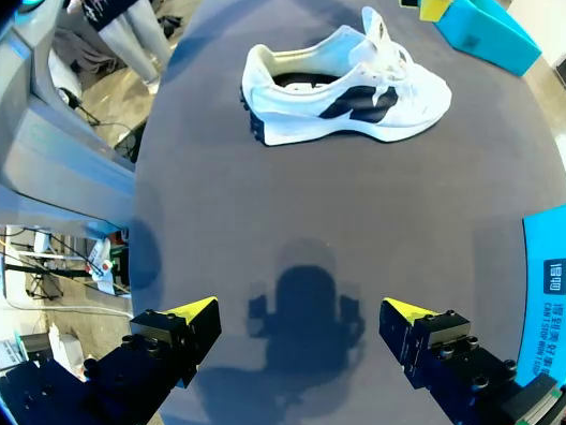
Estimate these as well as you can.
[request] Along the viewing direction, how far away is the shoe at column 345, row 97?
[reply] About 20.9 cm.
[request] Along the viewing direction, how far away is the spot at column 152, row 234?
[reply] About 28.4 cm.
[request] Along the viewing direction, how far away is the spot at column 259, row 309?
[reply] About 24.7 cm.
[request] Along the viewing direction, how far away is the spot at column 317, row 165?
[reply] About 27.5 cm.
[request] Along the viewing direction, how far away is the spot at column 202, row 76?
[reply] About 33.7 cm.
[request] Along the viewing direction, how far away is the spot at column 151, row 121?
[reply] About 33.0 cm.
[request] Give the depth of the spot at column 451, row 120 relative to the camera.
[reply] About 26.6 cm.
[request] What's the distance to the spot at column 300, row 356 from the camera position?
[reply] About 22.9 cm.
